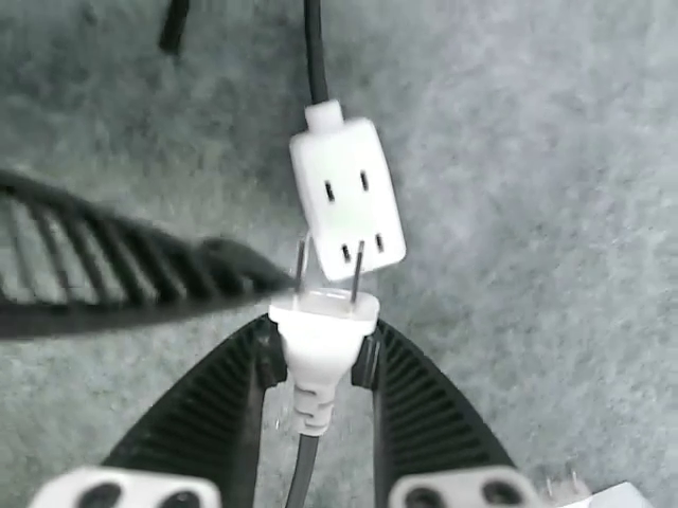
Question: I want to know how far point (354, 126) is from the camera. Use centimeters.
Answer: 15.2 cm

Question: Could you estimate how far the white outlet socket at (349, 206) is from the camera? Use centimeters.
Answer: 15.8 cm

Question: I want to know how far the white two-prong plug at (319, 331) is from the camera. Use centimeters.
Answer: 10.8 cm

